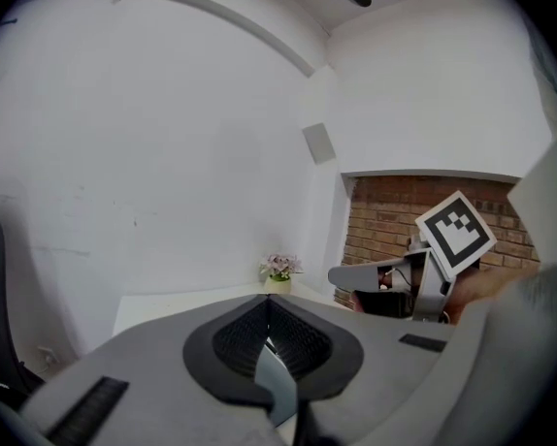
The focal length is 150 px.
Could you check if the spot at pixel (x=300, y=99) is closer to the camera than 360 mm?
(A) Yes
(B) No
(B)
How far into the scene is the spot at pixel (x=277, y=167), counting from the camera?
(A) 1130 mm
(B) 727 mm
(B)
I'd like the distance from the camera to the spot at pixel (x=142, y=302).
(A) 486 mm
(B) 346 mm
(B)
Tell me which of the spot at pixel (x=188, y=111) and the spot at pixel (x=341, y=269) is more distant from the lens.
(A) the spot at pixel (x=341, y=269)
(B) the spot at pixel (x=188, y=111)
(B)
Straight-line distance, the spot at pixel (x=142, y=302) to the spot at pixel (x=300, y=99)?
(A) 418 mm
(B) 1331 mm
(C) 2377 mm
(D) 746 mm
(B)
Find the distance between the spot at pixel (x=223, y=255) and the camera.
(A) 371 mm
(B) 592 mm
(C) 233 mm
(B)
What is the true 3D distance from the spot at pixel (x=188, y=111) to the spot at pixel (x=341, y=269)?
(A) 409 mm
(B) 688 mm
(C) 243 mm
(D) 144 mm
(B)
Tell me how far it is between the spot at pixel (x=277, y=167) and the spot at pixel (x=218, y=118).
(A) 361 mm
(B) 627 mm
(A)
